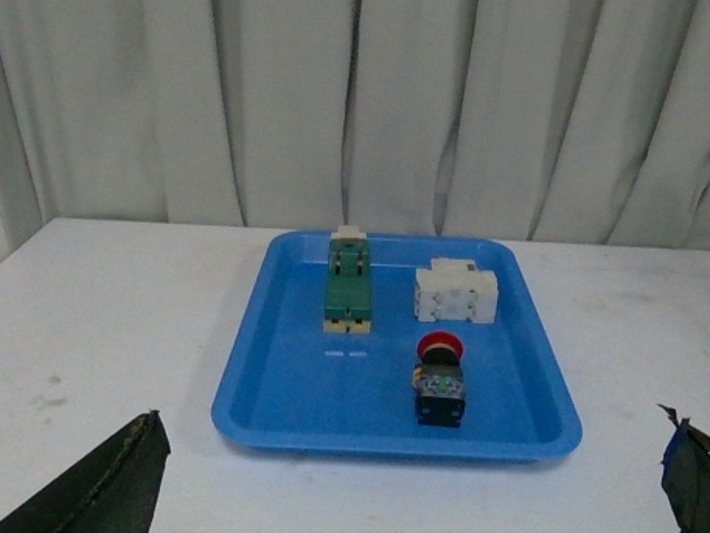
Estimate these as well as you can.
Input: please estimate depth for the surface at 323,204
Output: 28.6 inches
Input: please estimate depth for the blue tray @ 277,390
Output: 19.4 inches
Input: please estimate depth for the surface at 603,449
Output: 18.0 inches
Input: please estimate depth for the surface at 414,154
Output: 27.0 inches
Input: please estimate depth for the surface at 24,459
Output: 16.7 inches
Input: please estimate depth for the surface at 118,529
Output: 3.3 inches
